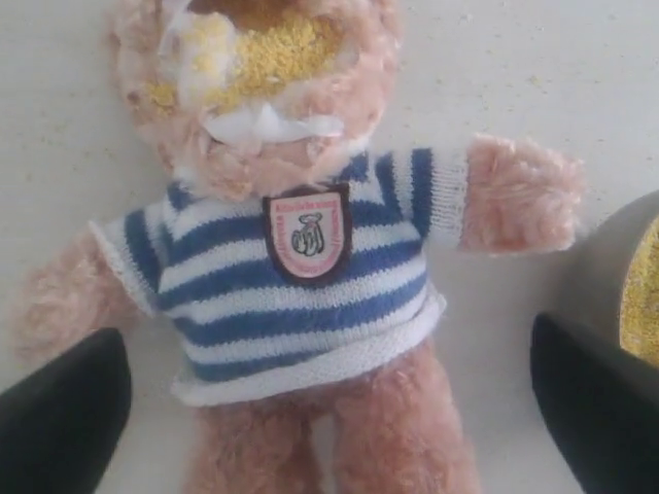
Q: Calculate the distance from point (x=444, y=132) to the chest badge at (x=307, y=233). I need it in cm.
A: Measured point to point, point (x=444, y=132) and the chest badge at (x=307, y=233) are 15 cm apart.
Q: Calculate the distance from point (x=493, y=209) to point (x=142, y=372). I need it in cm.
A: Measured point to point, point (x=493, y=209) and point (x=142, y=372) are 19 cm apart.
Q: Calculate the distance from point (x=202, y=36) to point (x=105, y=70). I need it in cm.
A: Measured point to point, point (x=202, y=36) and point (x=105, y=70) are 10 cm apart.
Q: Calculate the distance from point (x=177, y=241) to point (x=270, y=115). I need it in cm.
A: Measured point to point, point (x=177, y=241) and point (x=270, y=115) are 6 cm apart.
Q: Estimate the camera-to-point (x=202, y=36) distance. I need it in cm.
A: In camera coordinates, point (x=202, y=36) has a depth of 20 cm.
